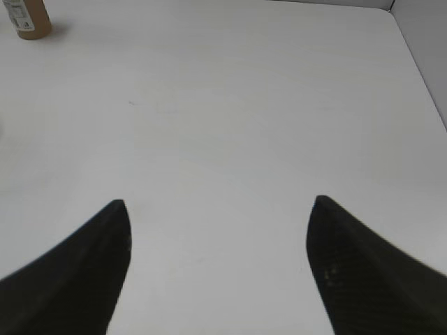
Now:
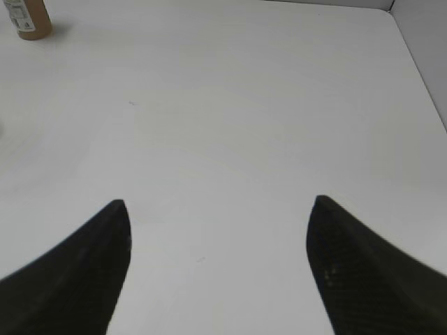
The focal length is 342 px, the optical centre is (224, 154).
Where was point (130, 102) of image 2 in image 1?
[129, 102]
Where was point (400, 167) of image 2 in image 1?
[400, 167]
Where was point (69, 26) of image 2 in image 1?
[68, 26]
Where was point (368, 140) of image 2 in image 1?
[368, 140]
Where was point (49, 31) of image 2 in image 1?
[48, 30]
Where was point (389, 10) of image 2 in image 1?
[389, 10]
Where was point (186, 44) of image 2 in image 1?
[185, 43]
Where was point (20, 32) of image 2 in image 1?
[20, 32]
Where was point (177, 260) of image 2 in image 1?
[176, 260]
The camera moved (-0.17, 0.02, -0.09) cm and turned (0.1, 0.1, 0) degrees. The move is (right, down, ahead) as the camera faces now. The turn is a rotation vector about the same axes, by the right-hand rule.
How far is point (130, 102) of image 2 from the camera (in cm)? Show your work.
Same point in image 1: (129, 102)
Lens distortion: small
Without the rotation = (129, 102) rotated by (-0.1, -0.1, 0) degrees = (128, 103)
Shift in x = 128 - 130 = -2 px, too small to triangulate
Depth ≈ 43.9 cm
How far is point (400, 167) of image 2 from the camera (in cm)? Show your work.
Same point in image 1: (400, 167)
Lens distortion: small
Without the rotation = (400, 167) rotated by (-0.1, -0.1, 0) degrees = (399, 168)
Shift in x = 399 - 400 = -1 px, too small to triangulate
Depth ≈ 39.2 cm
